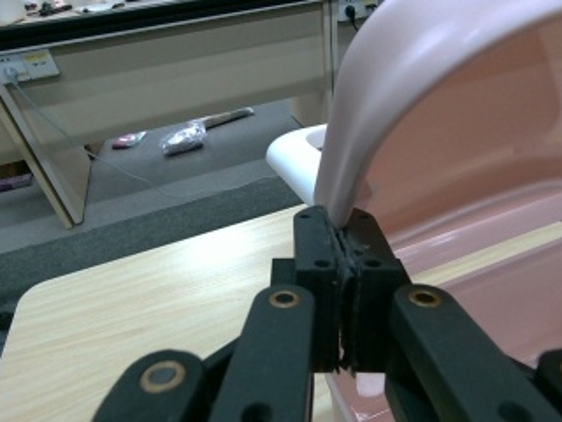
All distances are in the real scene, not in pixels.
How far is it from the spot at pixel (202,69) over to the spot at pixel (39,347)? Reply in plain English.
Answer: Straight-line distance, the spot at pixel (202,69) to the spot at pixel (39,347): 50.7 in.
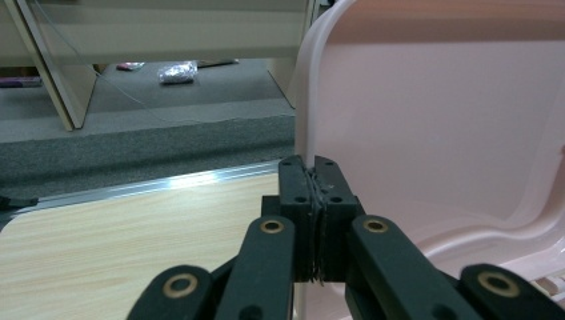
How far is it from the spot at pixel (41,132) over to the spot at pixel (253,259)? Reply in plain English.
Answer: Straight-line distance, the spot at pixel (41,132) to the spot at pixel (253,259): 70.5 in.
